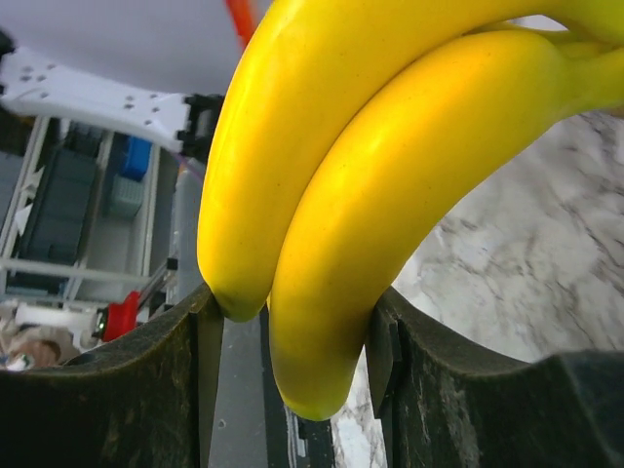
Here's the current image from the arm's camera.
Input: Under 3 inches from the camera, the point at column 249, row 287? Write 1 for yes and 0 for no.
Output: 0
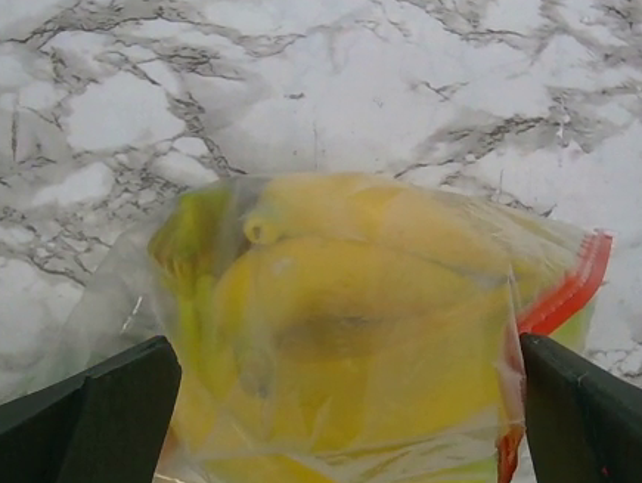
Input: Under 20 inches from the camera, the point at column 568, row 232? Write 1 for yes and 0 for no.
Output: 1
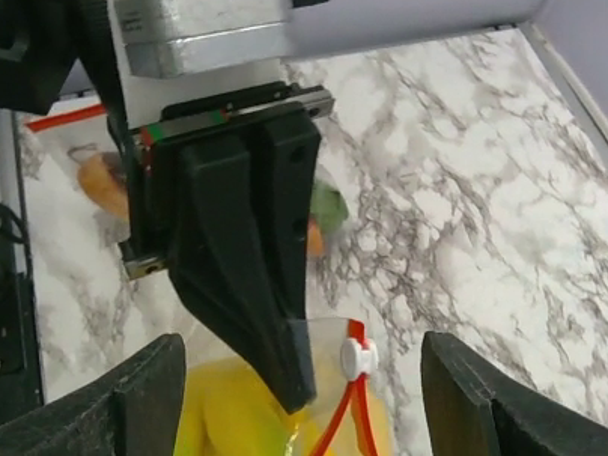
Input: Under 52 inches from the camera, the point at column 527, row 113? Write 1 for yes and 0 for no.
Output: 1
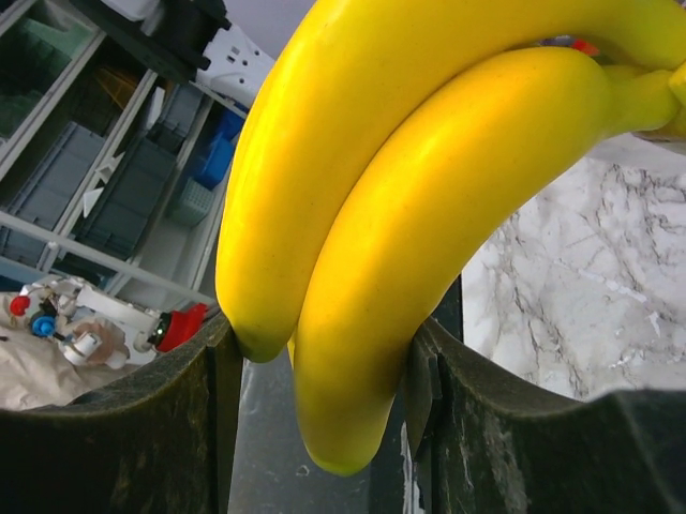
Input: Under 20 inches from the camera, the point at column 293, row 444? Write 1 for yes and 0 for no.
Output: 0
